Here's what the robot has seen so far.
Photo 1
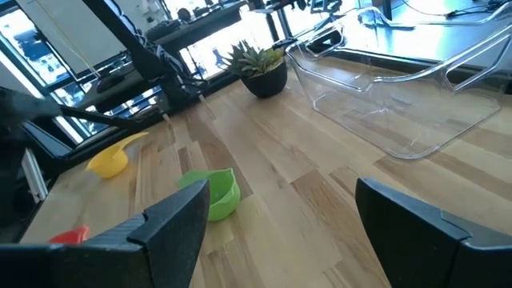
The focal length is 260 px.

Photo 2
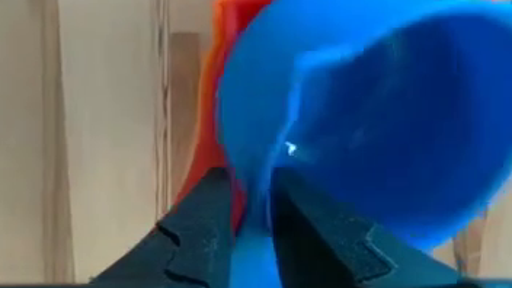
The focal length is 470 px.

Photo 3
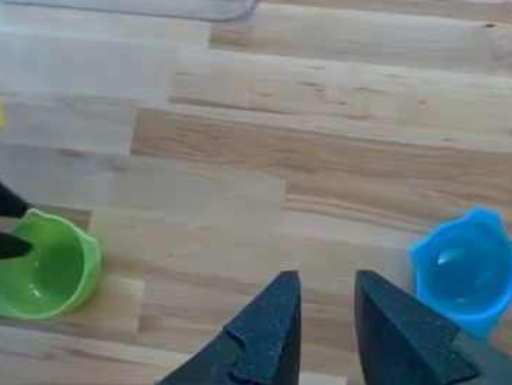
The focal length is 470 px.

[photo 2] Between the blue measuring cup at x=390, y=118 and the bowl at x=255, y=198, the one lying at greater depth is the blue measuring cup.
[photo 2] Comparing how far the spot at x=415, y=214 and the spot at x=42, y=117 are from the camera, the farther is the spot at x=42, y=117.
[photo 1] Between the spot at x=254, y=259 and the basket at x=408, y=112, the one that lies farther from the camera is the basket at x=408, y=112.
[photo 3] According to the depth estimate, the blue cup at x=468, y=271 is 28.3 centimeters from the camera.
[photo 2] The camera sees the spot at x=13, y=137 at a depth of 18.9 centimeters.
